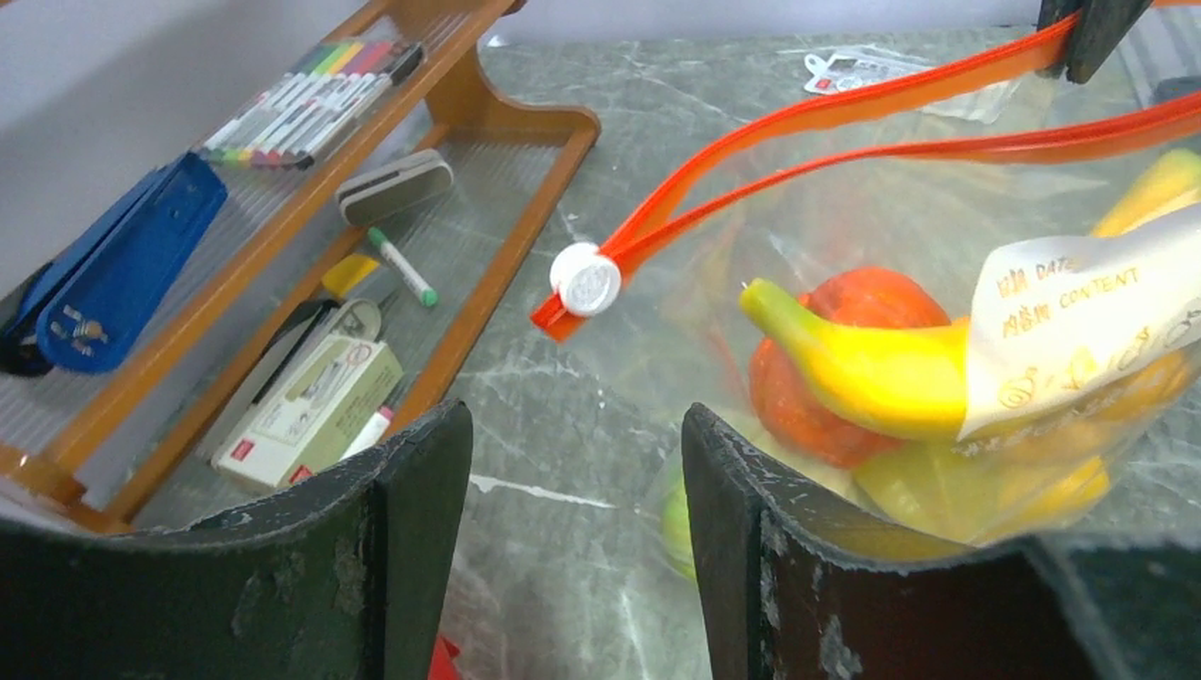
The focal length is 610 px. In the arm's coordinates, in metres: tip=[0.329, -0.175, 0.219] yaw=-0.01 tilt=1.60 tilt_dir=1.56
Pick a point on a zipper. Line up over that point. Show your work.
Zipper: pixel (1153, 126)
Spot straight below the gripper: (678, 648)
Gap right in the image ≈ 0.144 m
Gap up in the image ≈ 0.048 m
Image right, in the arm's axes = (cos(yaw), sin(yaw)) = (cos(-0.01), sin(-0.01)) = (1.000, -0.010)
Image up, in the arm's axes = (-sin(yaw), cos(yaw)) = (0.010, 1.000)
Move = gap right · image right + gap up · image up = 0.144 · (1.000, -0.010) + 0.048 · (0.010, 1.000) = (0.144, 0.047) m
Target = tip + move = (0.329, -0.175) + (0.144, 0.047) = (0.473, -0.128) m
Distance to move = √(0.144² + 0.047²) = 0.151 m
Lined up before the move (within 0.02 m)? 0.151 ≥ 0.02, so no
